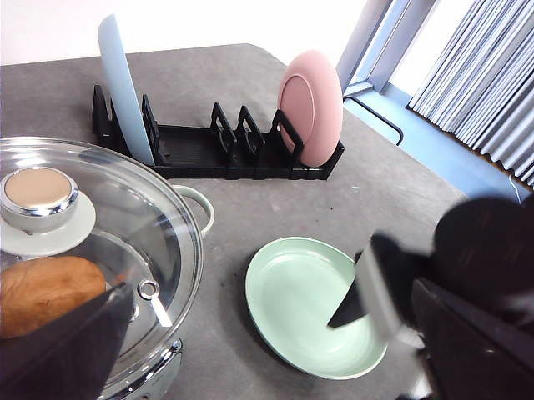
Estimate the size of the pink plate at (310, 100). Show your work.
Real size ≈ 17.3 cm
Edge pixels: (294, 59), (333, 152)
Size in pixels = √((333 - 294)² + (152 - 59)²) = 101 px
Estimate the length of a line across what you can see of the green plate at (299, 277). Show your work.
Real size ≈ 19.7 cm
Edge pixels: (282, 238), (337, 379)
Size in pixels = √((337 - 282)² + (379 - 238)²) = 151 px
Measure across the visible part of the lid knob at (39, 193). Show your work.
Real size ≈ 4.7 cm
Edge pixels: (39, 167), (39, 232)
Size in pixels = 232 - 167 = 65 px
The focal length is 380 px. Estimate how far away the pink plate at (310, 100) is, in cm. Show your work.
Distance from the camera = focal length × real size / size in pixels = 380 × 17.3 / 101 = 65.1 cm
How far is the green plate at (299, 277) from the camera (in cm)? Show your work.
Distance from the camera = focal length × real size / size in pixels = 380 × 19.7 / 151 = 49.6 cm
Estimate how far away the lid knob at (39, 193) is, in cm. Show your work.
Distance from the camera = focal length × real size / size in pixels = 380 × 4.7 / 65 = 27.5 cm
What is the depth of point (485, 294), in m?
0.192
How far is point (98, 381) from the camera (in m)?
0.098
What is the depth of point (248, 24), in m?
1.080
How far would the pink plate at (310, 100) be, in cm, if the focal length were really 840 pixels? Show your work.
Distance from the camera = focal length × real size / size in pixels = 840 × 17.3 / 101 = 143.9 cm
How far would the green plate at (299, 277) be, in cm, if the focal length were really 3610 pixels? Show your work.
Distance from the camera = focal length × real size / size in pixels = 3610 × 19.7 / 151 = 471.0 cm
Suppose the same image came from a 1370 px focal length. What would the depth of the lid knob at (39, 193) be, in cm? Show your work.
Distance from the camera = focal length × real size / size in pixels = 1370 × 4.7 / 65 = 99.1 cm
